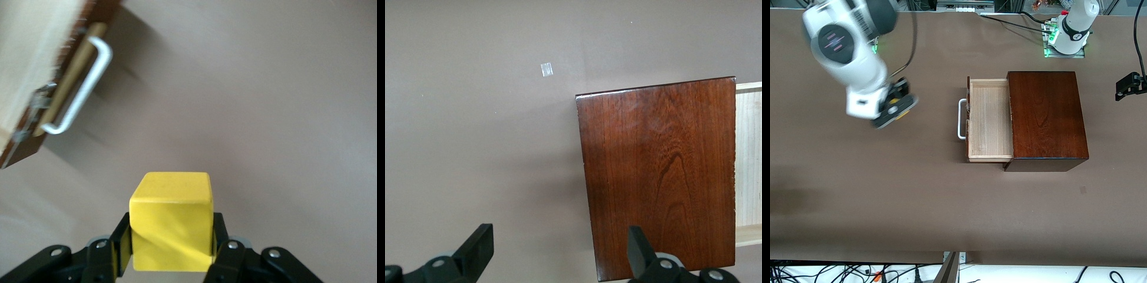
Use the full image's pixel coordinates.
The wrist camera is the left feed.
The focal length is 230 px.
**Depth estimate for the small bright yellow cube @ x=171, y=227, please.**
That's 13.6 centimetres.

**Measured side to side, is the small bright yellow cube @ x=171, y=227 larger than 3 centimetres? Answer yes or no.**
yes

